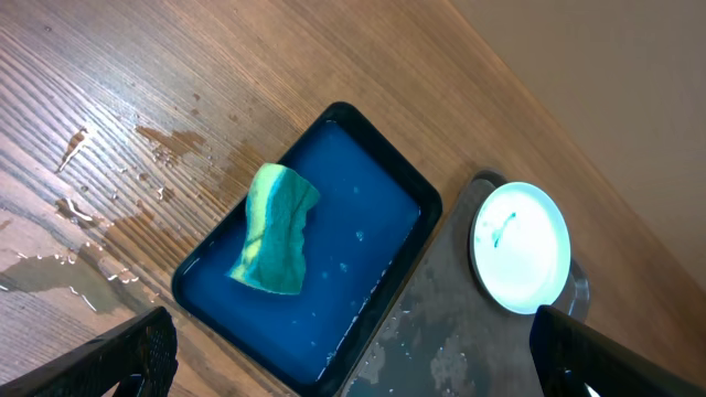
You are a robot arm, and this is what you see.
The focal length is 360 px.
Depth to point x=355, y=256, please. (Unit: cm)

The depth is 41.3cm.

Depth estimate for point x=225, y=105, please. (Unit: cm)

Roughly 38.4cm from the viewpoint.

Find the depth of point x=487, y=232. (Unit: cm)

Somewhere near 50.6cm.

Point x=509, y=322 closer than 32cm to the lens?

Nope

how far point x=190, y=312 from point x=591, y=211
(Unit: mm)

665mm

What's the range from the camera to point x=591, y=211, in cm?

Point x=591, y=211 sits about 64.1cm away.

